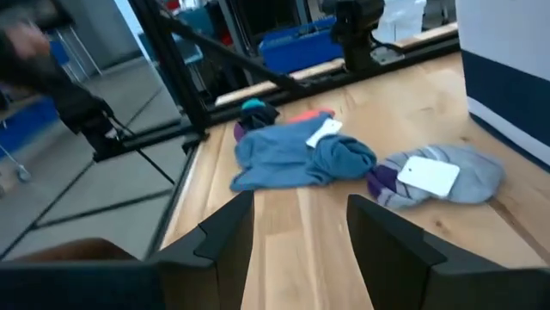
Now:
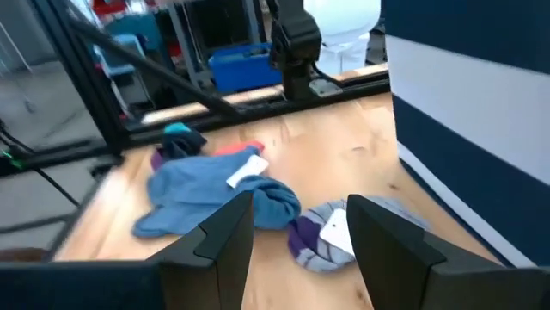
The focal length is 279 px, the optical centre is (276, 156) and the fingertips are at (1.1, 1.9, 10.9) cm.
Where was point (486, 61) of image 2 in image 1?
out of view
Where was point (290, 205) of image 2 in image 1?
[367, 156]
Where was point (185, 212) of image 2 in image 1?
[272, 170]
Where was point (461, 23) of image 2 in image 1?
out of view
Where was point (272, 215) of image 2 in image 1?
[352, 165]
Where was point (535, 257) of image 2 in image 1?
out of view
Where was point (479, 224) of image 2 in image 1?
out of view
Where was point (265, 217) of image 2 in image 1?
[346, 167]
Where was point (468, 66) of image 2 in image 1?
out of view
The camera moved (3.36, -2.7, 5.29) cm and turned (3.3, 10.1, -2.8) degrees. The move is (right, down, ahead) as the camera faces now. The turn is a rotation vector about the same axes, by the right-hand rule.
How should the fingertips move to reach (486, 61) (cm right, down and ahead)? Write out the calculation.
Same point in image 1: out of view, so can't triangulate
Depth ~ 17.9 cm
Right of the camera ~ 13.7 cm
Down from the camera ~ -6.2 cm
From the fingertips = (right, down, depth) - fingertips = (13.7, -6.2, 17.9) - (1.1, 1.9, 10.9) = (12.6, -8.1, 7.0) cm
Would closing now pinch that exact spot? no
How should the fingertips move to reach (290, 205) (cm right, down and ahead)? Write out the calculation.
Same point in image 1: (367, 156)
Lens distortion: small
With the camera's turn undone = (367, 156) rotated by (-3.3, -10.1, 2.8) degrees = (315, 175)
Parallax in y = 175 - 205 = -30 px
Pixels from centre = 175 - 156 = 19 px
Depth = (focal length * move down - pixels from centre * move ahead) / parallax = (279 * (-2.7) - 19 * 5.29) / (-30) = (-753.3 - 100.51) / (-30) = -853.81 / (-30) = 28.5 cm
Right of the camera = (x - centre x) * depth / focal length = (290 - 276) * 28.5 / 279 = 1.4 cm
Down from the camera = (y - centre y) * depth / focal length = (205 - 156) * 28.5 / 279 = 5.0 cm
From the fingertips = (right, down, depth) - fingertips = (1.4, 5.0, 28.5) - (1.1, 1.9, 10.9) = (0.3, 3.1, 17.6) cm
Would closing now pinch that exact spot? no
